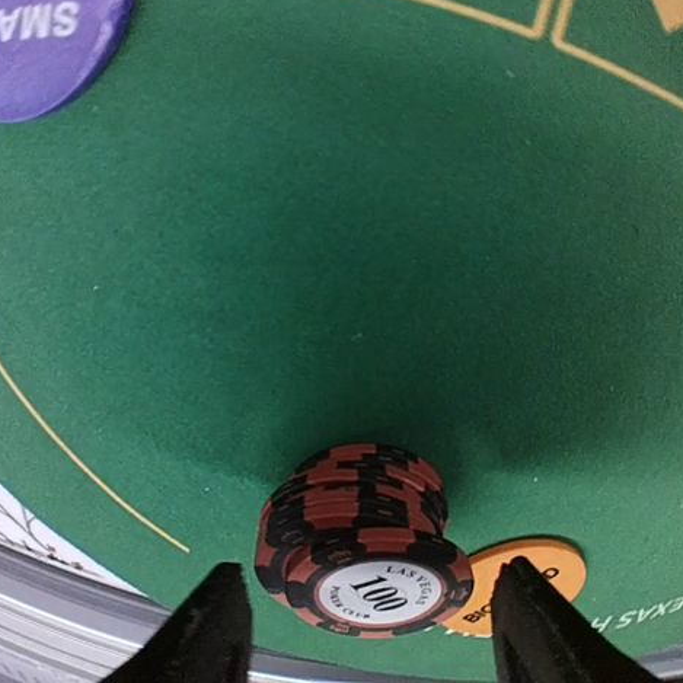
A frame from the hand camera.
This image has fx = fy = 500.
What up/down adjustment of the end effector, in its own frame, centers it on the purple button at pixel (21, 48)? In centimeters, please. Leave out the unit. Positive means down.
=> -10.6
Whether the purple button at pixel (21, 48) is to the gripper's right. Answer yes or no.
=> no
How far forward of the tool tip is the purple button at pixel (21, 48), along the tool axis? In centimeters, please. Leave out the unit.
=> 1.8
